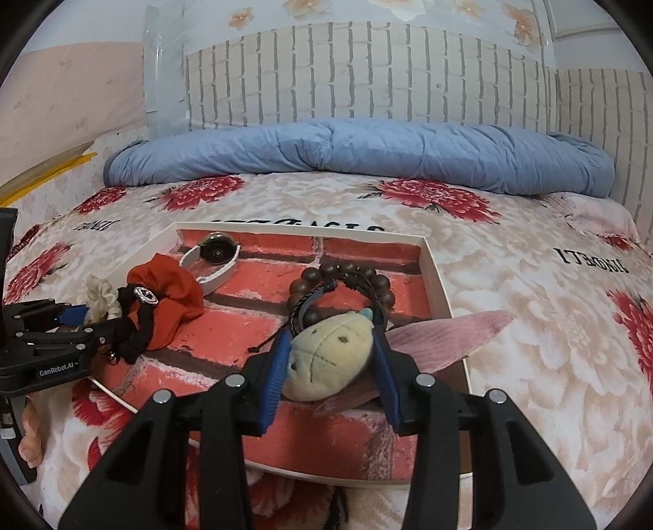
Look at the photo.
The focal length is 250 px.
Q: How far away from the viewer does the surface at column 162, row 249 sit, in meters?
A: 0.283m.
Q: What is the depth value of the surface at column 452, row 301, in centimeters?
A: The depth is 21.8cm.
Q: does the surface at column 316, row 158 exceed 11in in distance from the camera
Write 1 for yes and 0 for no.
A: 1
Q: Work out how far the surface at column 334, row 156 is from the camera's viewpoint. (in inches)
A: 23.9in from the camera.
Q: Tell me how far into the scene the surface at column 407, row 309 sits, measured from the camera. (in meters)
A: It's 0.214m away.
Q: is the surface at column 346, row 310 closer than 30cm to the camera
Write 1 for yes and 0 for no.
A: 1
